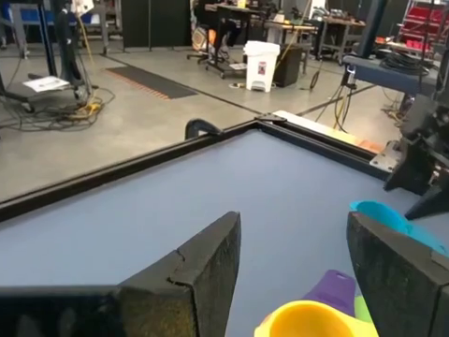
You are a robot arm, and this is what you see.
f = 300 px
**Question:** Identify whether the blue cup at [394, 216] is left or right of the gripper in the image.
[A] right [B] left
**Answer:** [A] right

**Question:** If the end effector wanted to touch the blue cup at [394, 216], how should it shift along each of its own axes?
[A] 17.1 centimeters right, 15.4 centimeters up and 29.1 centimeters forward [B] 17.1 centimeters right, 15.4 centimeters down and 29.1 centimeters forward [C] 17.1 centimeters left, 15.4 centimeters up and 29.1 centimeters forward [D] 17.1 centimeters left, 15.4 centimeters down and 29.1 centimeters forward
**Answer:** [B] 17.1 centimeters right, 15.4 centimeters down and 29.1 centimeters forward

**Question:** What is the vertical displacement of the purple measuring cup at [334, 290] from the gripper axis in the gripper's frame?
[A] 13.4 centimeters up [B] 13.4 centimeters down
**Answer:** [B] 13.4 centimeters down

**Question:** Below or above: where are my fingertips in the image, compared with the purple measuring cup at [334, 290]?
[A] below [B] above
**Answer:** [B] above

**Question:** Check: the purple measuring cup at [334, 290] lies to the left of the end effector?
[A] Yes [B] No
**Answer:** [B] No

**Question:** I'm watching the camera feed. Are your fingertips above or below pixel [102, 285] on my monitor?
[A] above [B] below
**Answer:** [A] above

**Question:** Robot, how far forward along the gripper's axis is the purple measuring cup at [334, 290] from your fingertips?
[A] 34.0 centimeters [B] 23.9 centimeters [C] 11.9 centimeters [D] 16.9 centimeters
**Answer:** [C] 11.9 centimeters

